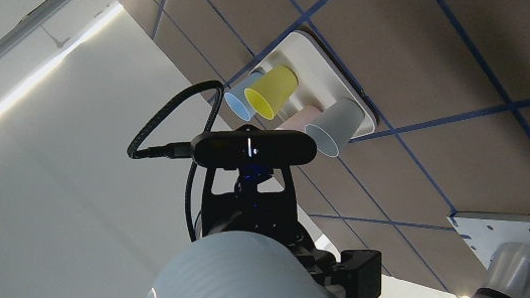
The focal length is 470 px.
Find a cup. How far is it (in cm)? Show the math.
Location: (271, 92)
Opposite edges: (254, 108), (291, 71)
Size in the image = √((291 − 254)² + (108 − 71)²) = 52 px
Physical size ≈ 10.0 cm
Depth = focal length × physical size / size in the image = 470 × 10.0 / 52 = 90.4 cm
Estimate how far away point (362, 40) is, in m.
0.672
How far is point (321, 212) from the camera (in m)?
1.393
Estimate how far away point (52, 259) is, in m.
2.262
